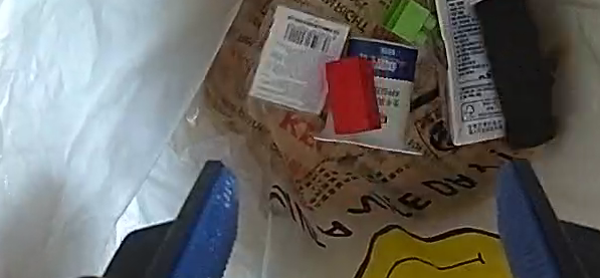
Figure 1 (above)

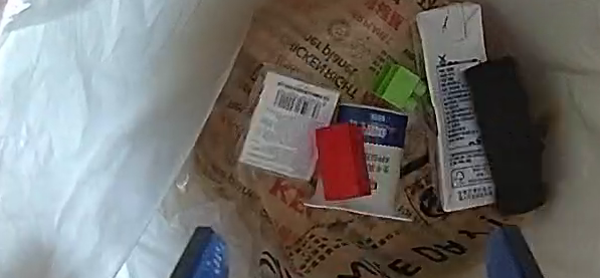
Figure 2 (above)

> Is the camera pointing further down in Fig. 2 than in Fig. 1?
no
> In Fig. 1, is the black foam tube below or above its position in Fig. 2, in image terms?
above
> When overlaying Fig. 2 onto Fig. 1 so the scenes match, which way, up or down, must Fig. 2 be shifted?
up
